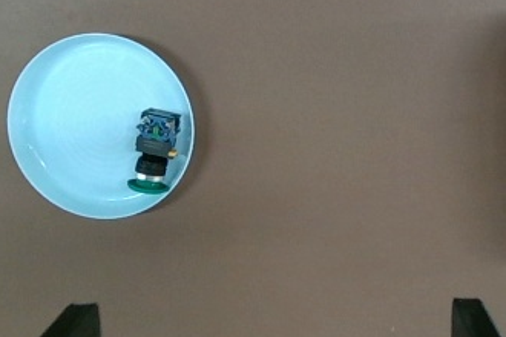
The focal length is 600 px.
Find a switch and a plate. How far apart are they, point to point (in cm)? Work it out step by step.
Switch: at (157, 155), depth ~ 57.4 cm
Plate: at (68, 120), depth ~ 59.3 cm
Offset across the image ~ 10.0 cm
Depth offset = 59.3 - 57.4 = 1.9 cm
Distance = sqrt(offset across the image**2 + depth offset**2) = sqrt(10.0**2 + 1.9**2) = 10.2 cm
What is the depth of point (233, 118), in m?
0.590
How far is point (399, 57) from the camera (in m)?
0.577
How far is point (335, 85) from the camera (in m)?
0.583
